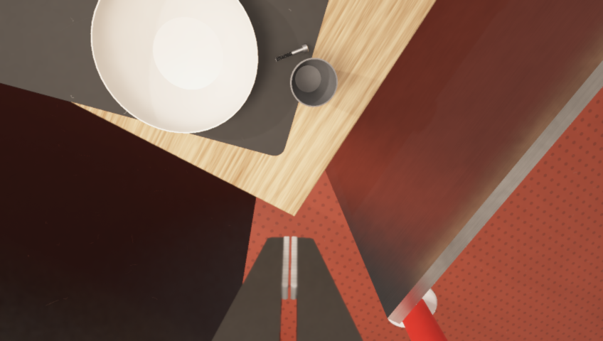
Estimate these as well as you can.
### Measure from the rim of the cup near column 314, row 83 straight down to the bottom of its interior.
74 mm

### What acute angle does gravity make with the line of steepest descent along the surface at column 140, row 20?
60°

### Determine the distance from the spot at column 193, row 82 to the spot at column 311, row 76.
153 mm

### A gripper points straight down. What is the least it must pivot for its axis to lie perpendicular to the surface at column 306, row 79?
0°

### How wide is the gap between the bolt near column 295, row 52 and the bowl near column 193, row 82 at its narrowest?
32 mm

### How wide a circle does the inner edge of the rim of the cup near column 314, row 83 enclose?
49 mm

